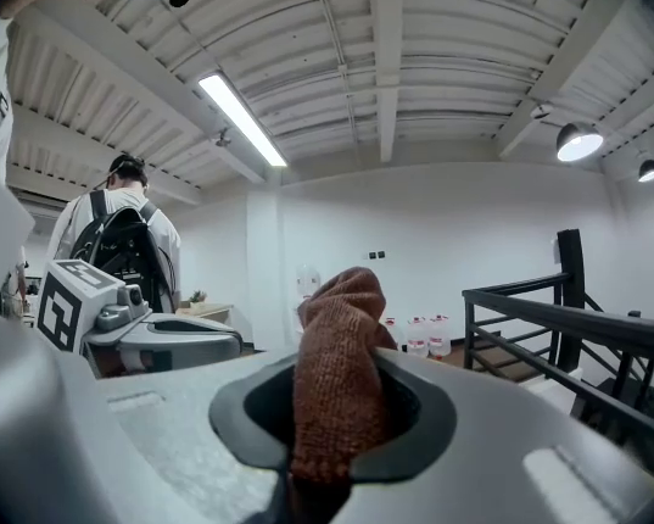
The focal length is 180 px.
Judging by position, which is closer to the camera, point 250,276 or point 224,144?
point 224,144

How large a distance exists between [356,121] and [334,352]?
7.889 feet

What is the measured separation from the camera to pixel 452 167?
2030mm

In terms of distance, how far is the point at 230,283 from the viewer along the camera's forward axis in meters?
2.760

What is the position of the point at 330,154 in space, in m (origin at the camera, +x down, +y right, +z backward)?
(-1.549, 0.044, -2.423)

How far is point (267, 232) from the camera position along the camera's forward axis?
246.6 cm

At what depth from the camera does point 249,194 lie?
2567mm

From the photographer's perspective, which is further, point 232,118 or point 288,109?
point 288,109

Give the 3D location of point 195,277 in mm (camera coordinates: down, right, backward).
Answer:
(285, -2349, -2932)

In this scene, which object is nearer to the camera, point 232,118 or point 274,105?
point 232,118

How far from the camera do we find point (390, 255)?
2.253 m

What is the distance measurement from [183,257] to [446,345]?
14.543 ft

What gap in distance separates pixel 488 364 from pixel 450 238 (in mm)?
1744

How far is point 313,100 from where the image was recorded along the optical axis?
1.438 meters

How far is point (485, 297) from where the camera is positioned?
0.741 metres

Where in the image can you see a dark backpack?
[123, 246]

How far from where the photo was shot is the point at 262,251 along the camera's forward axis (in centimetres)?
246.8

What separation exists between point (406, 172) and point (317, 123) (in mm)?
1291
